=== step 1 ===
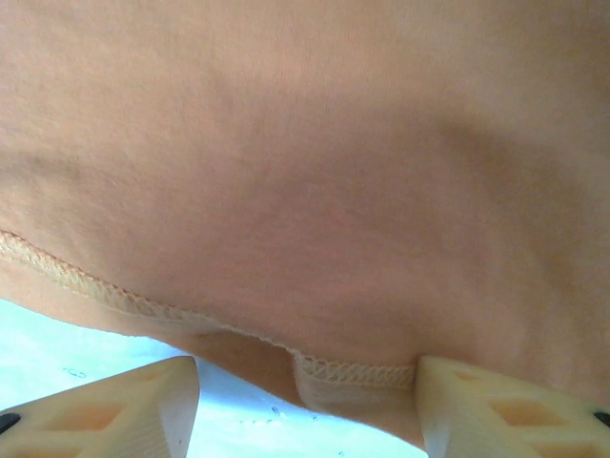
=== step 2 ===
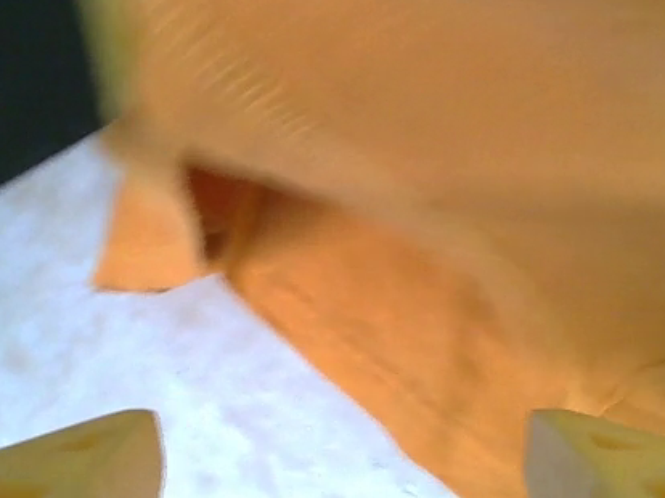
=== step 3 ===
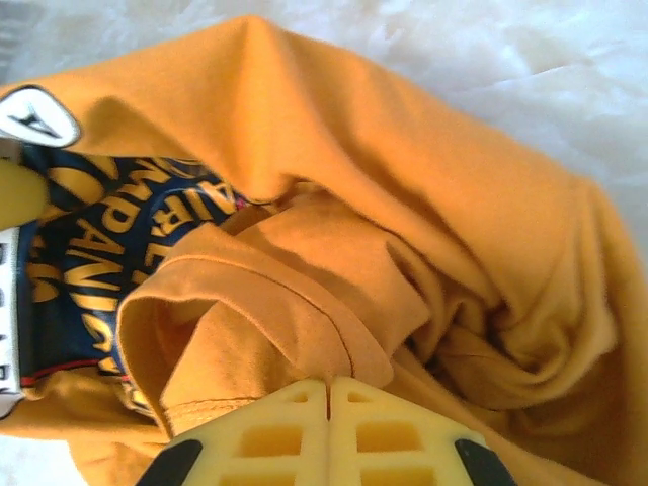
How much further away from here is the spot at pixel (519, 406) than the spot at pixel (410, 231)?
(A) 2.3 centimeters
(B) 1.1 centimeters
(A) 2.3 centimeters
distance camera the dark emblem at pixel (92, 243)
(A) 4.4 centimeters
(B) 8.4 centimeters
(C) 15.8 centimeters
(C) 15.8 centimeters
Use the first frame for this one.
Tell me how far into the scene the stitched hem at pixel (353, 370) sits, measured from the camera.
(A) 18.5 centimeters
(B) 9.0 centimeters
(B) 9.0 centimeters
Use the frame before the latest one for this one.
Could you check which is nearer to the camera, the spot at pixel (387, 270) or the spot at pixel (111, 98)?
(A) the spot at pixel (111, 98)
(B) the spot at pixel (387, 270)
(A) the spot at pixel (111, 98)
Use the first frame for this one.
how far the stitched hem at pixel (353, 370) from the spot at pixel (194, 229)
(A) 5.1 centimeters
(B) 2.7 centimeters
(A) 5.1 centimeters
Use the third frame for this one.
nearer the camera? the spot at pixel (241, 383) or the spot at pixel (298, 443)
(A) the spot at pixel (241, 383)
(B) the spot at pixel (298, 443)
(B) the spot at pixel (298, 443)
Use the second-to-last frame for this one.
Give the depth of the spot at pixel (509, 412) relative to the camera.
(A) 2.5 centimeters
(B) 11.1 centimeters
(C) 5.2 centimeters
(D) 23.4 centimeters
(D) 23.4 centimeters
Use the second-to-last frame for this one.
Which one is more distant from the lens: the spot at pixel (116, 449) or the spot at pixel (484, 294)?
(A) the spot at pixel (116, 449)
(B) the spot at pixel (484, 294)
(B) the spot at pixel (484, 294)
